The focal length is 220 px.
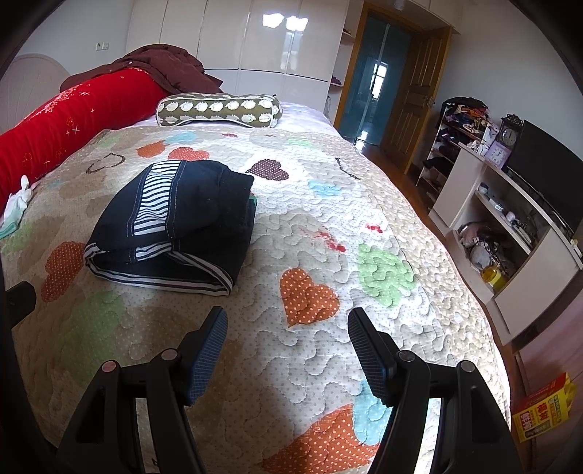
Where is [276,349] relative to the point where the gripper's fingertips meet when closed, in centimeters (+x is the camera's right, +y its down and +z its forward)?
(-1.0, 3.9, 3.1)

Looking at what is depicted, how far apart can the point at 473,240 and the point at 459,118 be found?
111.9cm

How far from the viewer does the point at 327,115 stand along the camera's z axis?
2267 millimetres

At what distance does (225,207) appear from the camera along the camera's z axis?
8.07 inches

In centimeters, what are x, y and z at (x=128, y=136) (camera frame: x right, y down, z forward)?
(-46.5, -33.8, 46.9)

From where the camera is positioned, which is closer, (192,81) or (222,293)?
(222,293)

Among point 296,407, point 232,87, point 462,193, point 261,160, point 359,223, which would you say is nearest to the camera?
point 296,407

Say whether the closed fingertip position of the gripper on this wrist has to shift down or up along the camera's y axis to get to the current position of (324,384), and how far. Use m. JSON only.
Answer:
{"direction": "down", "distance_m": 0.062}

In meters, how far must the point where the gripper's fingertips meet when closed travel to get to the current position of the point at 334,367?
0.069

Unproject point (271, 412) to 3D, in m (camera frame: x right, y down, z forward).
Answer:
(-0.011, 0.111, 0.127)

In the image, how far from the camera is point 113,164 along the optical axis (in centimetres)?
34.8

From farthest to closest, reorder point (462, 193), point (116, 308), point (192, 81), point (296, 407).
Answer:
point (462, 193), point (192, 81), point (116, 308), point (296, 407)

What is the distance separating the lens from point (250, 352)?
0.156 meters

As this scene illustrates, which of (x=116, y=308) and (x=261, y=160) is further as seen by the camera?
(x=261, y=160)

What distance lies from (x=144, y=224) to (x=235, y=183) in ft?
0.342

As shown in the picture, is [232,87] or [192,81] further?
[232,87]

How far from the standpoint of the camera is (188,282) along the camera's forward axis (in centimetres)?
18.1

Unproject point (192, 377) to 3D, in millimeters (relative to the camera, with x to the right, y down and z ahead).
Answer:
(-32, 42, 62)

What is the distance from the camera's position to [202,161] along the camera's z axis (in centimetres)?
23.8

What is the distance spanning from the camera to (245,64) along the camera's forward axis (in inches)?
57.33

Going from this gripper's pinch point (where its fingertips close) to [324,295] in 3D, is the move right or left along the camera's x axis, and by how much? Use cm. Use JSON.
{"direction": "right", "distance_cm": 3.3}

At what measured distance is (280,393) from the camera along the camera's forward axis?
0.450 feet

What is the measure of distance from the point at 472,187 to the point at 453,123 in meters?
0.817

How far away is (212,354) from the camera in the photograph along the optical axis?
0.274ft

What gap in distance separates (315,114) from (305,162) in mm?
824

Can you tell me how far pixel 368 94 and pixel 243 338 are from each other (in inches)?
135.14

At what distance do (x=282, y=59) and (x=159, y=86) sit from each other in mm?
1434
